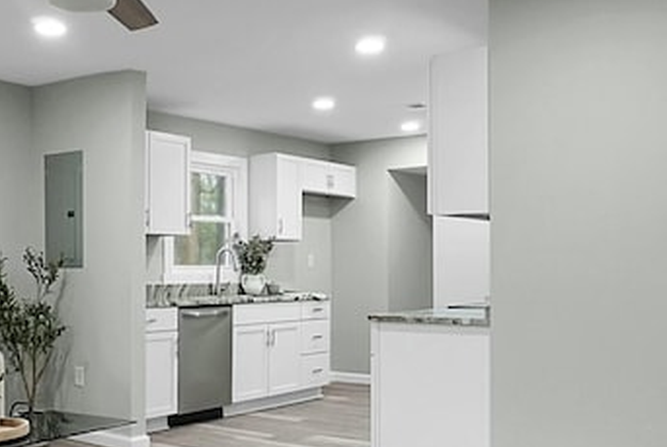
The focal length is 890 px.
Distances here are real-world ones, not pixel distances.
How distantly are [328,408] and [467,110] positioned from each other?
3416mm

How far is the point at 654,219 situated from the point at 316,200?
5358 mm

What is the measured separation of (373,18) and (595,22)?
3.87 feet

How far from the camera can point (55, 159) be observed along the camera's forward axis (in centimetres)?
583

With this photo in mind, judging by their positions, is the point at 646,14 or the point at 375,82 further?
the point at 375,82

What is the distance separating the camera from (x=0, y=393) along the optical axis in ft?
16.5

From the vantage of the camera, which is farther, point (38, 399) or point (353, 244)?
point (353, 244)

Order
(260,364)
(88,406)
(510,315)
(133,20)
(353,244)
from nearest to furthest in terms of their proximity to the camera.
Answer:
1. (133,20)
2. (510,315)
3. (88,406)
4. (260,364)
5. (353,244)

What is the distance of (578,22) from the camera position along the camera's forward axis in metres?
3.88

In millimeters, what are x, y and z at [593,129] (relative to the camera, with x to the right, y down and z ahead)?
(1066, -382, 3812)

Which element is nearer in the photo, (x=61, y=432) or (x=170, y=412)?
(x=61, y=432)

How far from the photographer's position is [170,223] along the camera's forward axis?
653 cm

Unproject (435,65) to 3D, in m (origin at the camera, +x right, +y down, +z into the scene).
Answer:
(0.50, -0.77, 4.48)

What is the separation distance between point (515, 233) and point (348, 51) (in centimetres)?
180

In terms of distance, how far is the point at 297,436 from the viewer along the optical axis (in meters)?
5.87

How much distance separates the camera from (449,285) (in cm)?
773

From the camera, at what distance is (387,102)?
682 cm

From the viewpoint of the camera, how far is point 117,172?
18.1 ft

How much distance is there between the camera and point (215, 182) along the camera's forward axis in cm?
778

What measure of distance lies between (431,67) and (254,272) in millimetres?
3640

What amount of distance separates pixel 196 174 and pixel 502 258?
4074mm

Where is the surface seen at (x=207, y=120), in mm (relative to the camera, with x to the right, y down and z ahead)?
(-1069, -874, 7494)

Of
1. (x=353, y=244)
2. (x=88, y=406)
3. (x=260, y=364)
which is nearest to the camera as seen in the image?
(x=88, y=406)
